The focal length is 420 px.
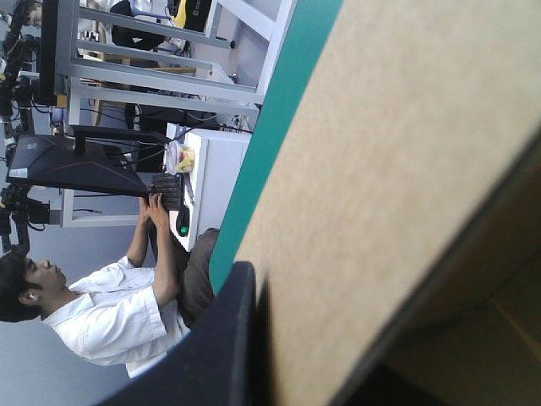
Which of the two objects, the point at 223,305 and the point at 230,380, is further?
the point at 223,305

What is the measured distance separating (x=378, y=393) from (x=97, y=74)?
219.6cm

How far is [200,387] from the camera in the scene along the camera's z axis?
0.203 feet

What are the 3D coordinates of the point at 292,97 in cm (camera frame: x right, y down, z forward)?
(2.9, -9.8, 48.2)

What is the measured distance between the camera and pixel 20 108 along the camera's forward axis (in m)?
2.518

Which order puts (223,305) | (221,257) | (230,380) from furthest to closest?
(221,257) → (223,305) → (230,380)

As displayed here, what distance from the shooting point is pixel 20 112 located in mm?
2529

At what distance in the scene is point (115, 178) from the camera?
165.8 cm

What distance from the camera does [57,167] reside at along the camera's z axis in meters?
1.625

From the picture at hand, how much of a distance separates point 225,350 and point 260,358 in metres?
0.017

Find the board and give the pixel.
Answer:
[406,169]

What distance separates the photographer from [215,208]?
1.782 metres

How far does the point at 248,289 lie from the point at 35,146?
1.946 m

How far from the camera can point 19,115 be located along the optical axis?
2.534m

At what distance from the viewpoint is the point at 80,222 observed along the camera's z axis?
3.086 meters

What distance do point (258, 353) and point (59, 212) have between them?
3.306 meters

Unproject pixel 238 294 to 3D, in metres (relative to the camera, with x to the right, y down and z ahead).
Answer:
(-0.006, 0.025, 0.095)
